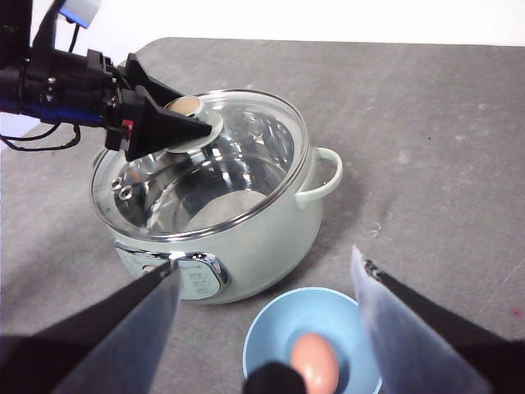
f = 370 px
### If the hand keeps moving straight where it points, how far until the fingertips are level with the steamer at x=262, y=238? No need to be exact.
20 cm.

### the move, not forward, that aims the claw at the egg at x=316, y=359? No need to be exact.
4 cm right; 18 cm down.

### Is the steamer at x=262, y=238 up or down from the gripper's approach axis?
Down.

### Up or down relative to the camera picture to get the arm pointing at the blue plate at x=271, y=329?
Down.

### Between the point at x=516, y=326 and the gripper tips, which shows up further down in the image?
The point at x=516, y=326.

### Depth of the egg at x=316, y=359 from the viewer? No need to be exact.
32 cm.

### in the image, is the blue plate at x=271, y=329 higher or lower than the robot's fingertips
Lower.

